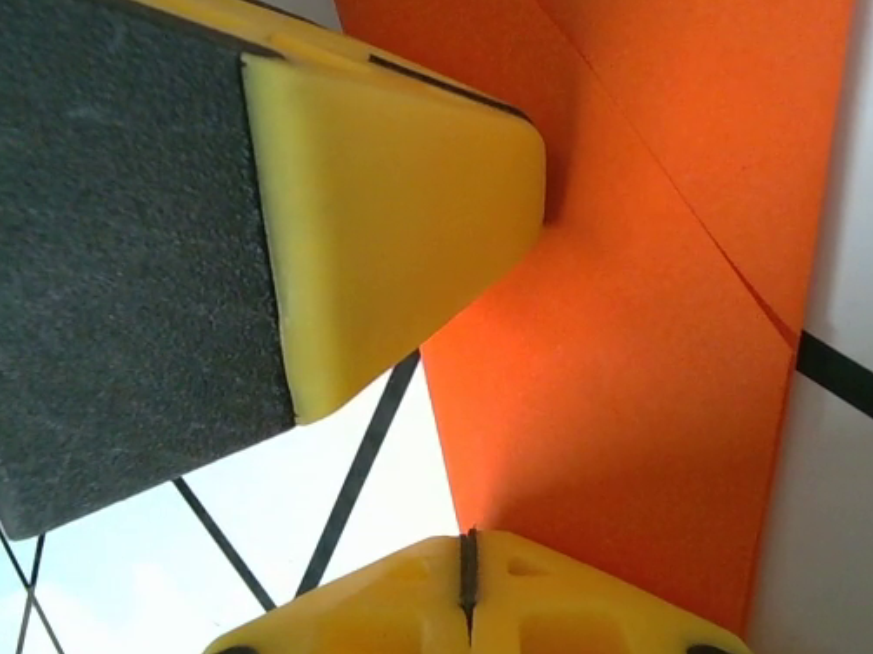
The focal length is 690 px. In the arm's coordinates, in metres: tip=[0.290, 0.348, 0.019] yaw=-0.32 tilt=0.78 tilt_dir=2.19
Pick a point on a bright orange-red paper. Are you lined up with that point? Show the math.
Bright orange-red paper: pixel (666, 30)
Going straight down, the gripper lands at: (505, 555)
Gap right in the picture ~ 0.026 m
Gap up in the picture ~ 0.068 m
Picture right, in the arm's axes = (cos(yaw), sin(yaw)) = (cos(-0.32), sin(-0.32)) = (0.949, -0.315)
Picture up, in the arm's axes = (-sin(yaw), cos(yaw)) = (0.315, 0.949)
Move = gap right * picture right + gap up * picture up = 0.026 * (0.949, -0.315) + 0.068 * (0.315, 0.949) = (0.046, 0.056) m
Goal = tip + move = (0.290, 0.348) + (0.046, 0.056) = (0.336, 0.404) m
Distance to move = sqrt(0.046**2 + 0.056**2) = 0.072 m
Lined up (within 0.02 m)? 0.072 >= 0.02, so no
